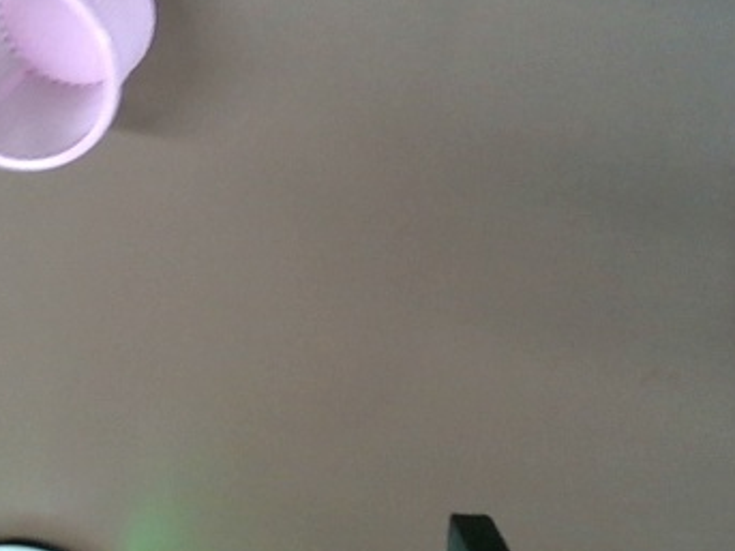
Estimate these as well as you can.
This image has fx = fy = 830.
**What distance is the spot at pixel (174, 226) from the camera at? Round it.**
Roughly 48 centimetres

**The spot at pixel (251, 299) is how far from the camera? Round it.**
Roughly 51 centimetres

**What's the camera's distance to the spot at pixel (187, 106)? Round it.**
Roughly 44 centimetres

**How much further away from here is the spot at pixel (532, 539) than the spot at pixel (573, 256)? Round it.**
Roughly 13 centimetres

